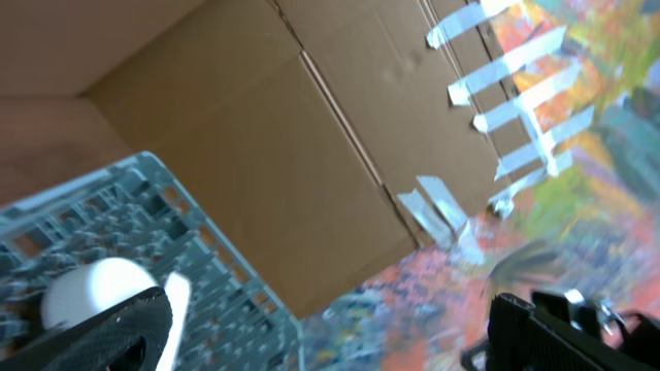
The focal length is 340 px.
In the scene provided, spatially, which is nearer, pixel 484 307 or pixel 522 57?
pixel 522 57

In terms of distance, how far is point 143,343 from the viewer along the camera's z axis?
0.272 feet

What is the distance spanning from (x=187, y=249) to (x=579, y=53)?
102.8 centimetres

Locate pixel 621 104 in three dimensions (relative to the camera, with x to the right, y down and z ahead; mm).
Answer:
(774, -217, 883)

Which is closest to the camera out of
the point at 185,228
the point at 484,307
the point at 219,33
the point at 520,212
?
the point at 185,228

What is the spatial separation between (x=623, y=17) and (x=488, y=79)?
376mm

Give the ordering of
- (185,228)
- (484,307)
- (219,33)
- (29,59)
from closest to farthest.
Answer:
1. (29,59)
2. (185,228)
3. (219,33)
4. (484,307)

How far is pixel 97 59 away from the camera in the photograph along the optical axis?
24.52 inches

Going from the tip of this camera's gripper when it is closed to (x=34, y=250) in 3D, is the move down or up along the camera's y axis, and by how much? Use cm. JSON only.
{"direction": "down", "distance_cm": 4.5}

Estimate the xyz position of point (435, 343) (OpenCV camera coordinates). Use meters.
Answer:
(0.316, 0.474, 1.002)

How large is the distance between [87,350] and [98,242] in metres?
0.512

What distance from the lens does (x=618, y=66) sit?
85.8 centimetres

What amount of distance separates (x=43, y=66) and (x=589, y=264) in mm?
1384

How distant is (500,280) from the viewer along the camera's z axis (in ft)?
3.200

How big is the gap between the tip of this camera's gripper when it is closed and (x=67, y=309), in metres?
0.347

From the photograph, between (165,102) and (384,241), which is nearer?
(165,102)

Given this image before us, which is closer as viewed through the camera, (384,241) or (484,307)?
(384,241)

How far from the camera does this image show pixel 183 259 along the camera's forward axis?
0.606 meters

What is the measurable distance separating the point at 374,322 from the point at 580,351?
970 millimetres

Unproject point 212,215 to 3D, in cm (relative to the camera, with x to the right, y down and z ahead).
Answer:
(-29.0, 7.3, 82.5)

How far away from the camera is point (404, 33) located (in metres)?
0.775

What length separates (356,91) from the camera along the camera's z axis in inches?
31.22

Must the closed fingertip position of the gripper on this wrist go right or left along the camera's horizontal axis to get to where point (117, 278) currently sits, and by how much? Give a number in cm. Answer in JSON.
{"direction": "left", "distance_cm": 23.8}

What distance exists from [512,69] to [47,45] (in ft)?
3.063

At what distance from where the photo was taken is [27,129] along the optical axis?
52.1 centimetres

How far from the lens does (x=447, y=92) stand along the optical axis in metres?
0.820

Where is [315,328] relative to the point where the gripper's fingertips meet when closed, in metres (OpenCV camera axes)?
(-0.043, 0.367, 0.846)
